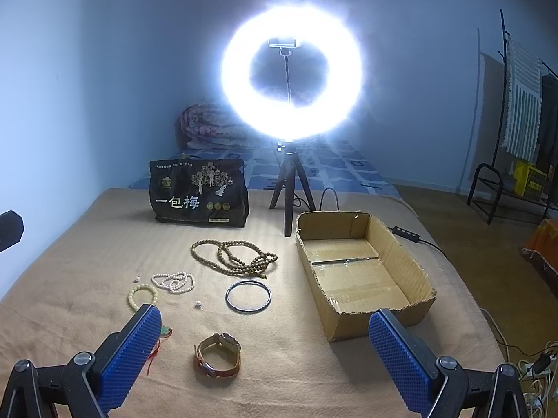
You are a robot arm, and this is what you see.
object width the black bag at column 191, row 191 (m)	0.15
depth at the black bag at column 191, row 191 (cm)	56
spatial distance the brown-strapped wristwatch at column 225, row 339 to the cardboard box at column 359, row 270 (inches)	11
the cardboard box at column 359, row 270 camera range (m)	0.43
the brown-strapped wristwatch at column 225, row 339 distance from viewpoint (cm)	30
